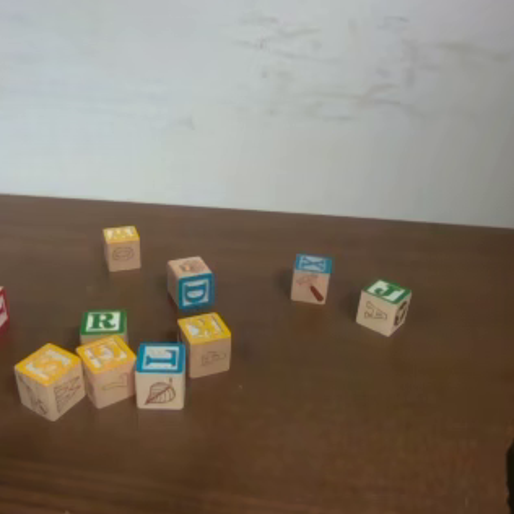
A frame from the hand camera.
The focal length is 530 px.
How wide does the hand have to open to take the blue-faced cube at 161,357?
Answer: Something like 0.030m.
Work out how far the blue-faced cube at 161,357 is from the camera's viewpoint.
Answer: Its depth is about 0.340m.
